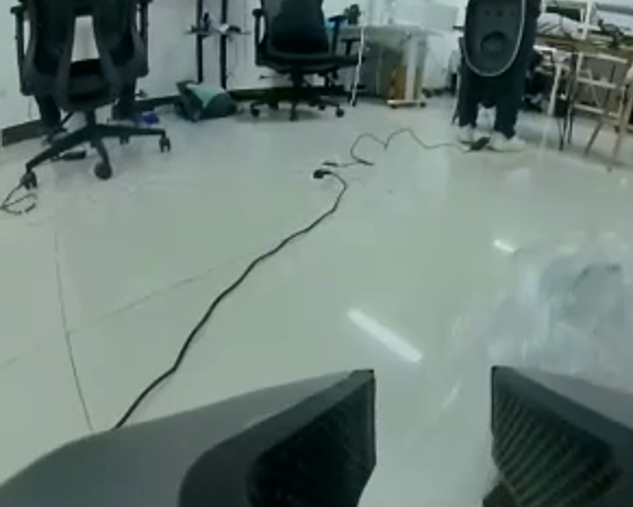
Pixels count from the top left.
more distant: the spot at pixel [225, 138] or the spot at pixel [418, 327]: the spot at pixel [225, 138]
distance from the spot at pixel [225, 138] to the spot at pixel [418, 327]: 1.59 m
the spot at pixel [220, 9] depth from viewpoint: 2.38 m
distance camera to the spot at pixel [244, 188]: 1.14 m
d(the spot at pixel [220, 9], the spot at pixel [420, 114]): 1.89 m
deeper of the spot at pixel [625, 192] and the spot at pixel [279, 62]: the spot at pixel [279, 62]
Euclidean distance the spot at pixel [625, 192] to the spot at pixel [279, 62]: 2.20 m
